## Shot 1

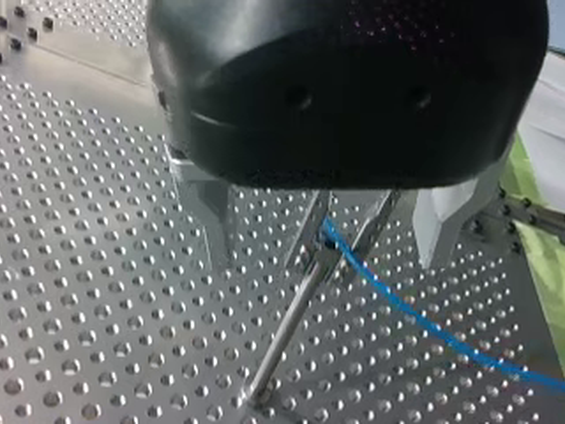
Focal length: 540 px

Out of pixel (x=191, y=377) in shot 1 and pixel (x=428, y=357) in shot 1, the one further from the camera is pixel (x=428, y=357) in shot 1.
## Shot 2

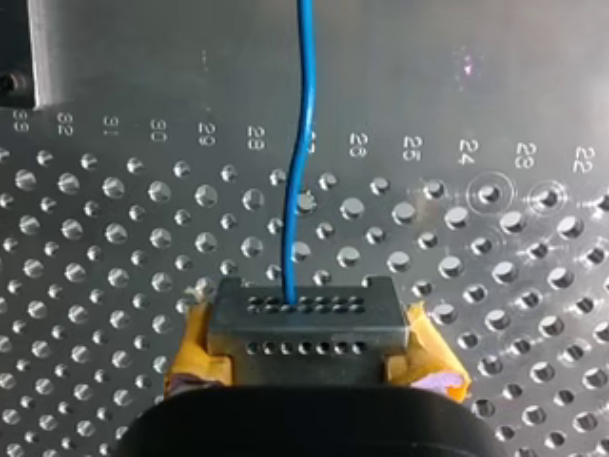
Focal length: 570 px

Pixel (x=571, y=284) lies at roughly 220 mm from the camera.
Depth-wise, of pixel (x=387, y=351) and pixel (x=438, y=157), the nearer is pixel (x=387, y=351).
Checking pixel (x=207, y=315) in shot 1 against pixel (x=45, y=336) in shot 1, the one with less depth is pixel (x=45, y=336) in shot 1.
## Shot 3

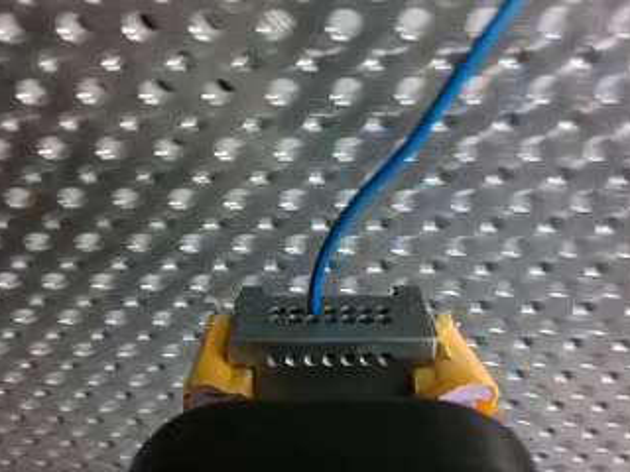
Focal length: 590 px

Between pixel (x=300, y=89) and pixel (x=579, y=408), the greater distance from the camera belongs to pixel (x=579, y=408).
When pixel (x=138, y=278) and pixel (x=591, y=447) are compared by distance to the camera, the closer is pixel (x=138, y=278).
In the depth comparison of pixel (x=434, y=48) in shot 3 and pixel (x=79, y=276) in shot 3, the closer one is pixel (x=434, y=48) in shot 3.
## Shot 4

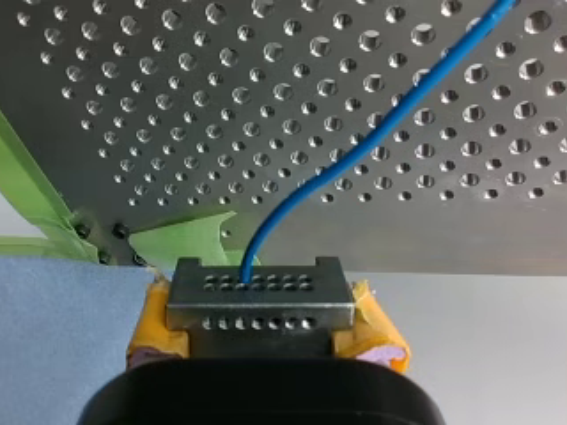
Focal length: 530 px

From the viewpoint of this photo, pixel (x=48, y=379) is 518 mm away.
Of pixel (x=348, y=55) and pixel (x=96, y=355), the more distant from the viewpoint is pixel (x=96, y=355).
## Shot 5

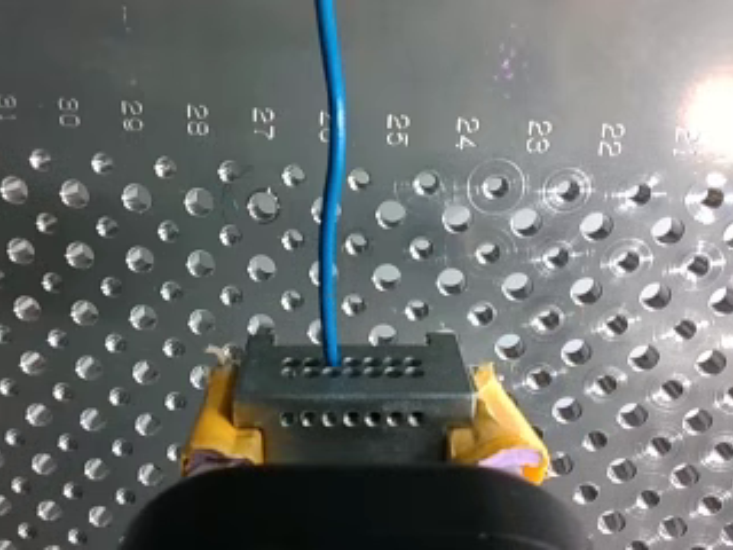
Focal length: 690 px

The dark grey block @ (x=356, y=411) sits 130 mm from the camera.
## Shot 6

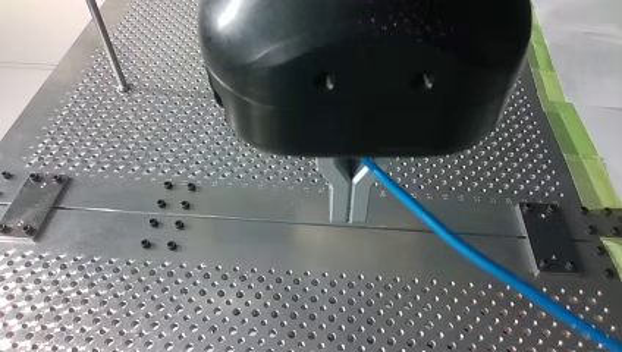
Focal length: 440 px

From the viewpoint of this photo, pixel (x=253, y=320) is 461 mm away.
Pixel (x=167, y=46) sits 786 mm from the camera.
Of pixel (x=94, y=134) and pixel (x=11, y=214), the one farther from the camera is pixel (x=94, y=134).
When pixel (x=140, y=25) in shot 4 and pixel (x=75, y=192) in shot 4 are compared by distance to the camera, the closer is pixel (x=140, y=25) in shot 4.
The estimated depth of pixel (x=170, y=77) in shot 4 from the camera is 252 mm.
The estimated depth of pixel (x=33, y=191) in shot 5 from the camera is 216 mm.
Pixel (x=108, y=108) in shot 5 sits 207 mm from the camera.
